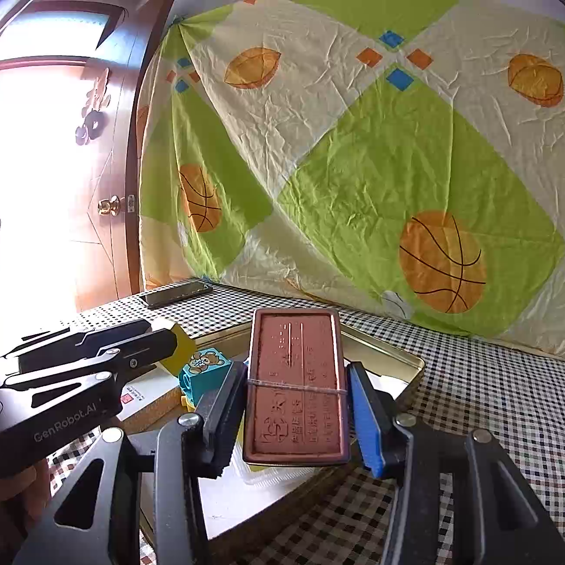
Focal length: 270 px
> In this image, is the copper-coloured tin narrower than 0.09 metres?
Yes.
